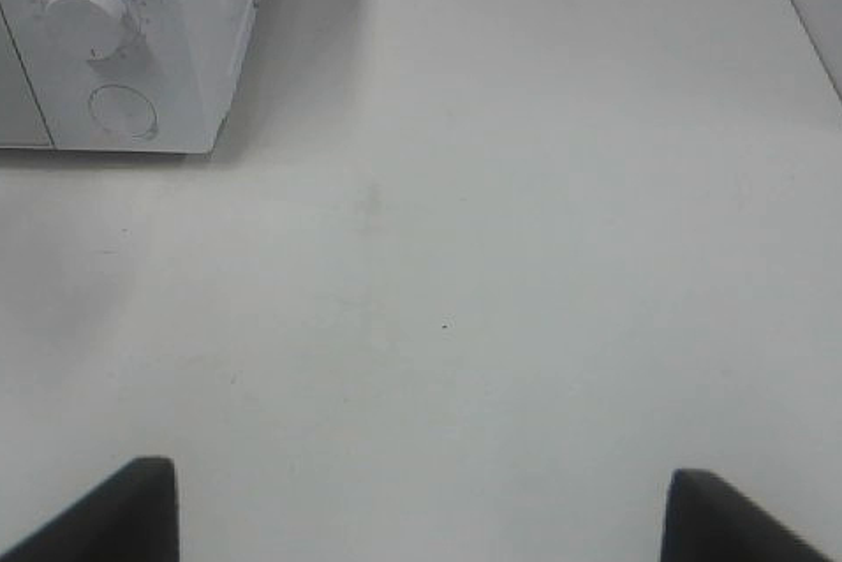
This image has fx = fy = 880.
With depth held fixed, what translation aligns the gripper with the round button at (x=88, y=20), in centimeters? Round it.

left by 16 cm / up by 4 cm

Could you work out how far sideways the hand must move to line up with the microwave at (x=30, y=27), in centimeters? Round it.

left by 19 cm

